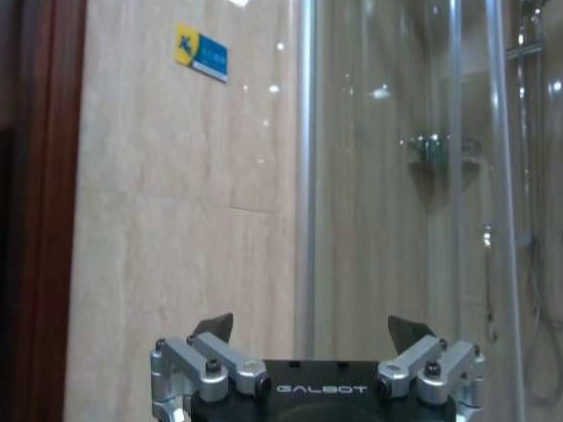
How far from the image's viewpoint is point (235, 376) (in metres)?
0.126

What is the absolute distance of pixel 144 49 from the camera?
62.0 centimetres

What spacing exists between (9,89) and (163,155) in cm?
23.3

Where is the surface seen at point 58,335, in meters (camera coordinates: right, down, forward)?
(-0.328, 0.137, 0.491)

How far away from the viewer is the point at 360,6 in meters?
0.801

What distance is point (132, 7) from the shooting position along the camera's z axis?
61.2 centimetres

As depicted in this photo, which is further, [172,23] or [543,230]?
[543,230]

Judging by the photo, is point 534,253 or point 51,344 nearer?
point 51,344

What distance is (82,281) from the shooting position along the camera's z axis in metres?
0.530

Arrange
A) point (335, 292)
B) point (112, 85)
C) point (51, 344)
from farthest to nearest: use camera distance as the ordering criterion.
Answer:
point (335, 292) > point (112, 85) > point (51, 344)

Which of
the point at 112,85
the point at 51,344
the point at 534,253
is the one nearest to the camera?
the point at 51,344

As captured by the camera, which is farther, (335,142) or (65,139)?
(335,142)

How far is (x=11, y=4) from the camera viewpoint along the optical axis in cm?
54.5

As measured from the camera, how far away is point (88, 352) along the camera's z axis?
1.736 feet

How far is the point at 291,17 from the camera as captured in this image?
35.02 inches

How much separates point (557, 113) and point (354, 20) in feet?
2.986

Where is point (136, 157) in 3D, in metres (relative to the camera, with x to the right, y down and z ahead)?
(-0.259, -0.073, 0.596)

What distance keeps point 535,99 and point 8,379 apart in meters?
1.603

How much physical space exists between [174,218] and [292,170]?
12.97 inches

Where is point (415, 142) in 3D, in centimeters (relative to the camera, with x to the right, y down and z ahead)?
(28.0, -10.8, 66.6)

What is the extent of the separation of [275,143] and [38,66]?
1.552 feet

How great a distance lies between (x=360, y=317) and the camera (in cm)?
71.5

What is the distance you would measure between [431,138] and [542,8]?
1.024 meters
